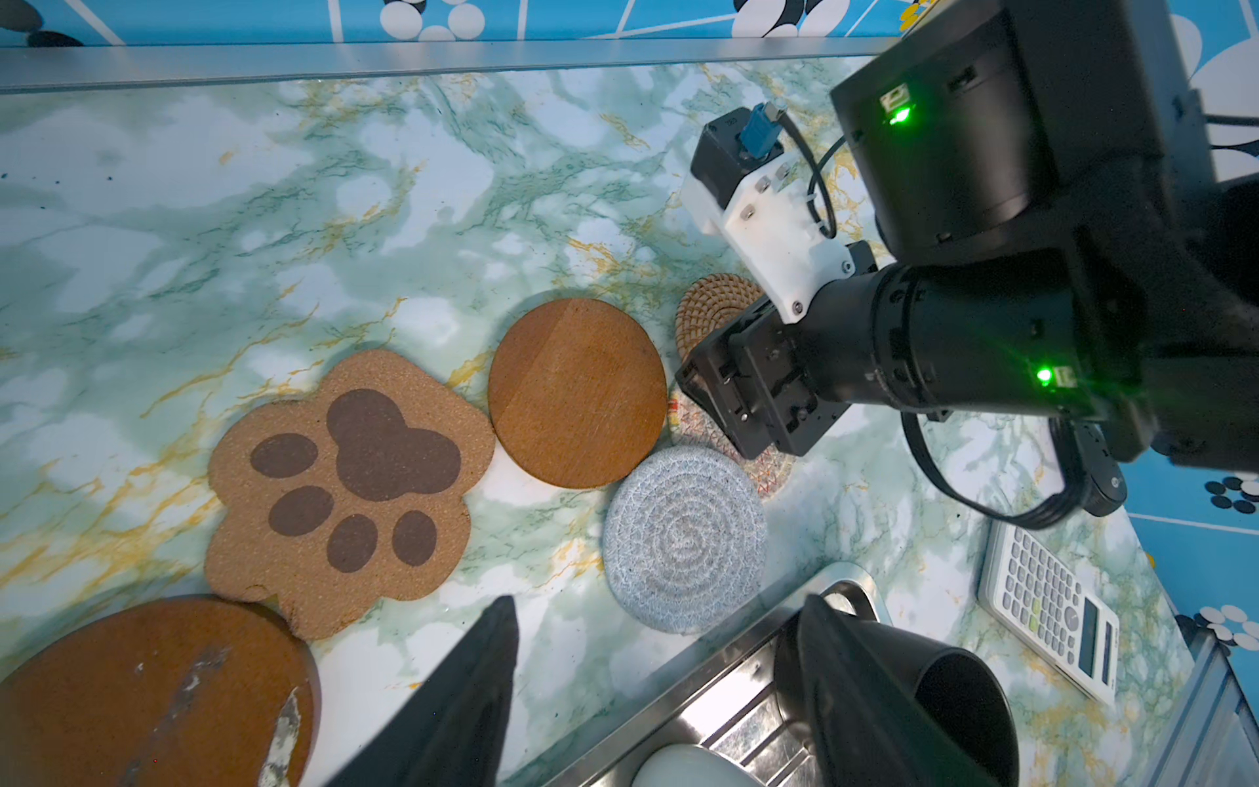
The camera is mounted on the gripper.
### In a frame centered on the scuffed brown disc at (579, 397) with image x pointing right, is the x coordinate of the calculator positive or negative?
positive

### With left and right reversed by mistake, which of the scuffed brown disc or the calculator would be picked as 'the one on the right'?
the scuffed brown disc

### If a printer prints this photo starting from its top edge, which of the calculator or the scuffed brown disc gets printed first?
the scuffed brown disc

